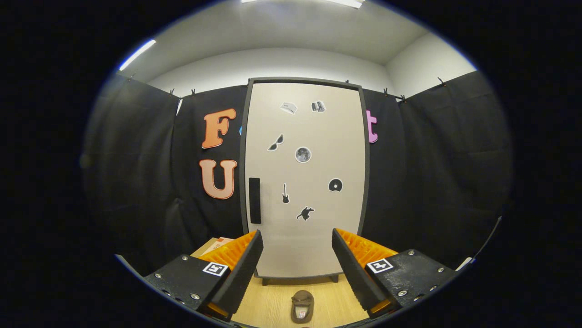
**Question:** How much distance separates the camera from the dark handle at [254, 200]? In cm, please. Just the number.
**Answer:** 29.5

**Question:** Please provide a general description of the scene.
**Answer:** A pale door in a dark frame, decorated with black and white stickers, stands between black curtains. Large colourful letters hang on the curtains, and a brown shoe rests on the light wooden floor in front. Two gripper jaws with orange inner surfaces extend into view from the lower left and lower right.

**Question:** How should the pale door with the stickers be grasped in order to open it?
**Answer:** By the dark handle on its left

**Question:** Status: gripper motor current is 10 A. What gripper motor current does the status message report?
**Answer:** The reported gripper motor current is 10 A.

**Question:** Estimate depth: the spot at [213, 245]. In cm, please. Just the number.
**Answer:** 51.6

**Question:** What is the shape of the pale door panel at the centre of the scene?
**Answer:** An upright rectangle

